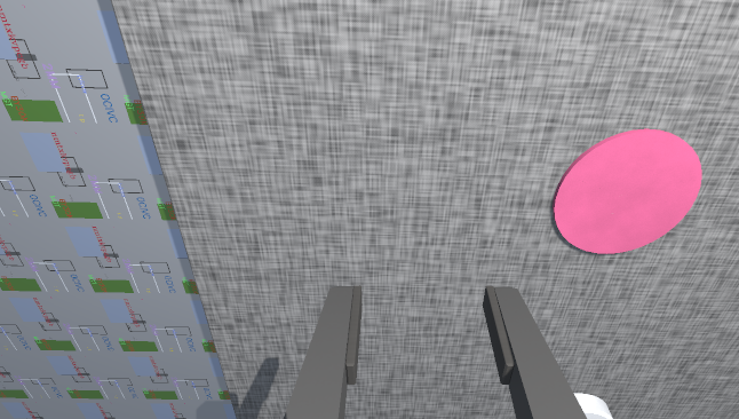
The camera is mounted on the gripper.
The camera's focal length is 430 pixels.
1. Let me know the depth of the point at x=117, y=121. Give it in inches.
43.0 inches.
2. From the viewpoint of this shot, is the coaster at x=627, y=191 under 20 inches away? Return a boolean.
True
3. What's the 3D distance the point at x=0, y=364 to the coaster at x=627, y=191? Give it in inches.
81.4 inches.
4. Next, the distance between the point at x=630, y=395 and the point at x=332, y=239. Give it in inches.
14.3 inches.
5. Could you estimate how far the point at x=630, y=395 is from the camera? Give it in inches.
17.1 inches.
6. How far away does the point at x=90, y=355 sit from the point where this was shot? Give it in inches.
62.0 inches.
